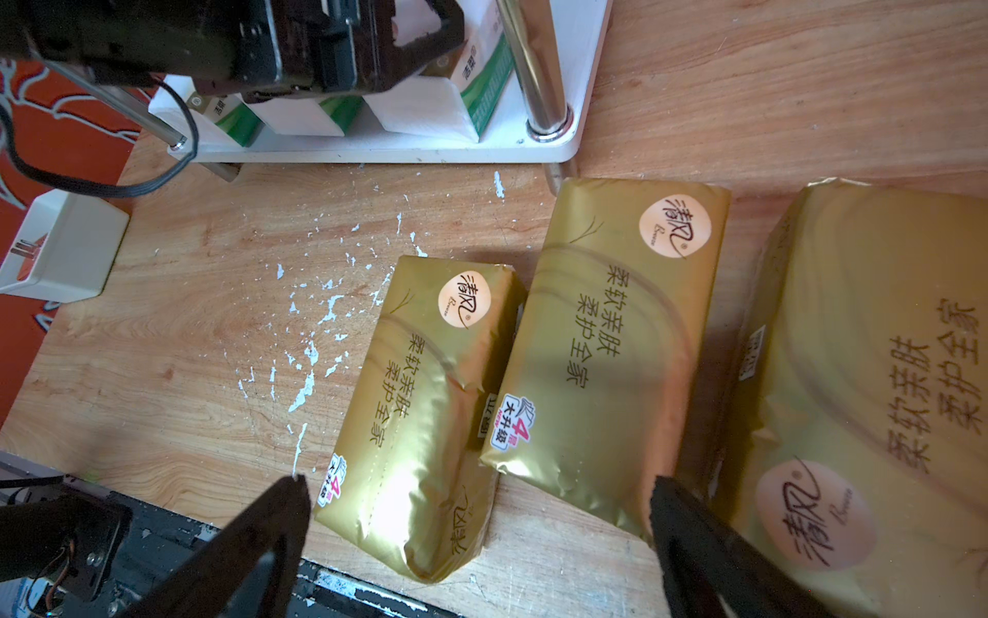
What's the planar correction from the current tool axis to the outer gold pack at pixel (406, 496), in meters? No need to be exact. It's 0.04 m to the left and 0.07 m down.
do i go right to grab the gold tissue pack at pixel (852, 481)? Yes
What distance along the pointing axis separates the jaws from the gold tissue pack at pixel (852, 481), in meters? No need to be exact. 0.02 m or so.
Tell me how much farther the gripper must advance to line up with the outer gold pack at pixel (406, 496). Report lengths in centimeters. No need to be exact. Approx. 5 cm.
